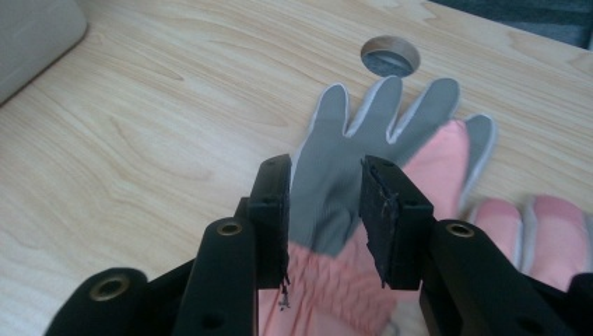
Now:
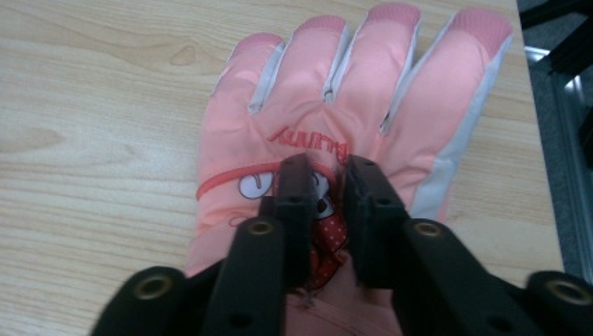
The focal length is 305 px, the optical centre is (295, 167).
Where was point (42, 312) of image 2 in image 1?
out of view
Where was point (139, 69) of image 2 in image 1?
hidden
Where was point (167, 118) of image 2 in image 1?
hidden
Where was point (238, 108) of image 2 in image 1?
hidden
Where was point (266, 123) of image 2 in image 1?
hidden
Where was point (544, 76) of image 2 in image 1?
out of view
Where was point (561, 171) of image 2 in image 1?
out of view
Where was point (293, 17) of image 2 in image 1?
[511, 175]
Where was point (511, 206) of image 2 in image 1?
out of view
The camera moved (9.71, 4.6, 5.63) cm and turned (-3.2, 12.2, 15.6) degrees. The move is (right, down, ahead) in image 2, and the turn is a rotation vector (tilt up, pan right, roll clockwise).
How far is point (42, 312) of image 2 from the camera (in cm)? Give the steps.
Same point in image 1: out of view, so can't triangulate
Estimated depth: about 10.8 cm
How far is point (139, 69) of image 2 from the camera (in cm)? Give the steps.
Same point in image 1: hidden, so can't triangulate
Estimated depth: about 15.3 cm
